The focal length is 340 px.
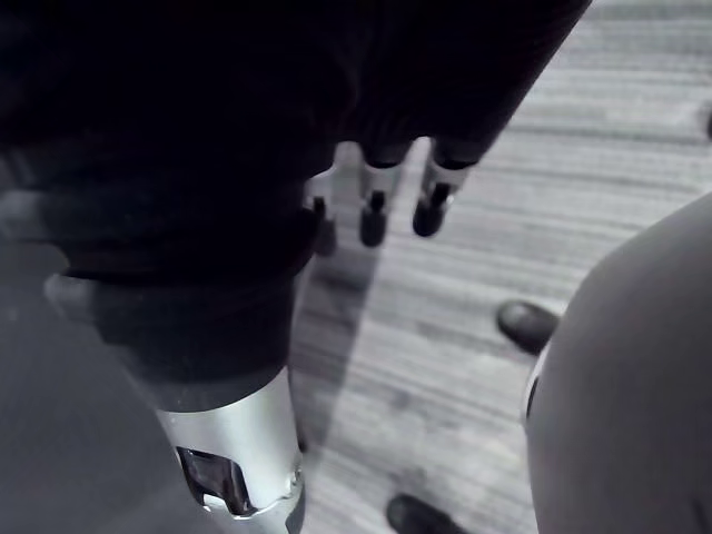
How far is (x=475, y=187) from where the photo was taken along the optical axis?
0.547 m

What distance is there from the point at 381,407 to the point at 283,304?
21.47 inches

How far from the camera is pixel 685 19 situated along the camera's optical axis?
0.456 metres

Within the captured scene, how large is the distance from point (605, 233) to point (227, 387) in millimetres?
573

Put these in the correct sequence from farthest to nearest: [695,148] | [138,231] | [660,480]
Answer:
[695,148]
[660,480]
[138,231]

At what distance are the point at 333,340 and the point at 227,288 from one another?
564 mm

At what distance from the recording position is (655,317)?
14.5cm

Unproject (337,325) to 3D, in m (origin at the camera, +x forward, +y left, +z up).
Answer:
(0.615, 0.016, -0.088)

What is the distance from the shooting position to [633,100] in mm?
475

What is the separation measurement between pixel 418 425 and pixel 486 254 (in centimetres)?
29.8

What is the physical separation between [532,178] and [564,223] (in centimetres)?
8.4

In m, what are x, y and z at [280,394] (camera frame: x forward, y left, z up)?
(0.087, 0.017, -0.030)

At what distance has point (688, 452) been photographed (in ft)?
0.367

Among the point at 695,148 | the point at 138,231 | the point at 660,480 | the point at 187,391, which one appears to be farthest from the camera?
the point at 695,148

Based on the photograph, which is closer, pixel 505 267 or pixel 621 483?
pixel 621 483

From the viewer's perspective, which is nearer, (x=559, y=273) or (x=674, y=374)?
(x=674, y=374)

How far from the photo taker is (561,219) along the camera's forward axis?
49.9cm

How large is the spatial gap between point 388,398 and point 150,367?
0.543 m

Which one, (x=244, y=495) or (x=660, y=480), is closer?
(x=244, y=495)

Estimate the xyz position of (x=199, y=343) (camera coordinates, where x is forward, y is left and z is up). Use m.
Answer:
(0.066, 0.029, -0.013)

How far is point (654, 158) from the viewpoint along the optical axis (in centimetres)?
46.2

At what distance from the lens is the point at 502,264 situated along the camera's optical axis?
52.3cm

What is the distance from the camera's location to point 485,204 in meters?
0.539
